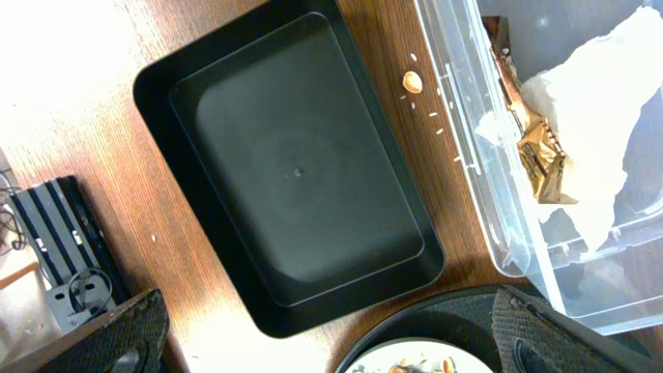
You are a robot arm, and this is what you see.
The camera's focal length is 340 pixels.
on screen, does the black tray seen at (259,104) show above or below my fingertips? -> above
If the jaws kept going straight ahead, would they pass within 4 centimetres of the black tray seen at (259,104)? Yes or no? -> no
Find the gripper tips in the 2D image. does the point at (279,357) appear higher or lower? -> lower
